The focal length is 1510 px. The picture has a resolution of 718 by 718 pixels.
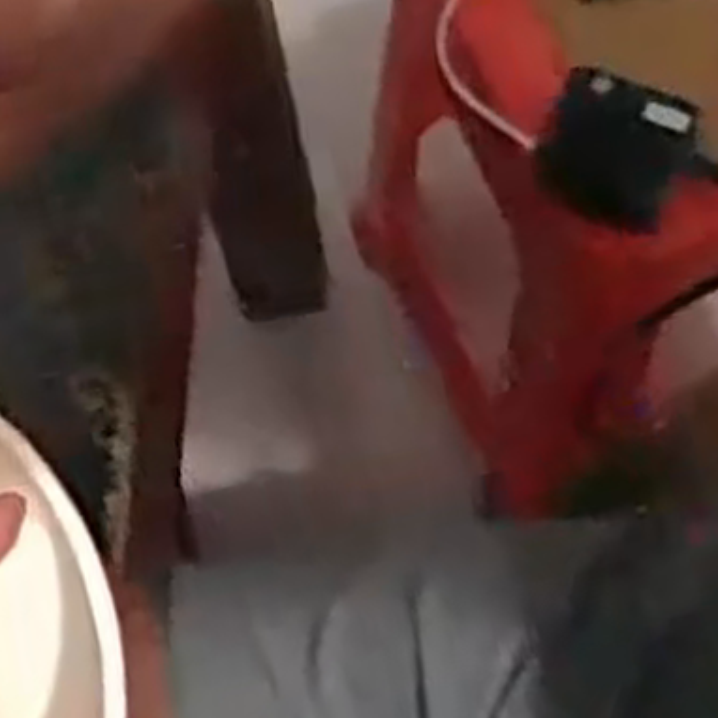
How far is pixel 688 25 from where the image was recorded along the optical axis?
87.9 cm

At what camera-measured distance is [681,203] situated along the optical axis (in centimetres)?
86.1

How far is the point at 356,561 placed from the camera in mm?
668

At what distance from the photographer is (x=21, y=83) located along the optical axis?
12.37 inches

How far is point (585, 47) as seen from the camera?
2.834 feet

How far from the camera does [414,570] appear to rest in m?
0.65

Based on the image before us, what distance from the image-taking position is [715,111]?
2.859 feet

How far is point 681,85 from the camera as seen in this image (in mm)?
874

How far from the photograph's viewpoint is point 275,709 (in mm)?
640
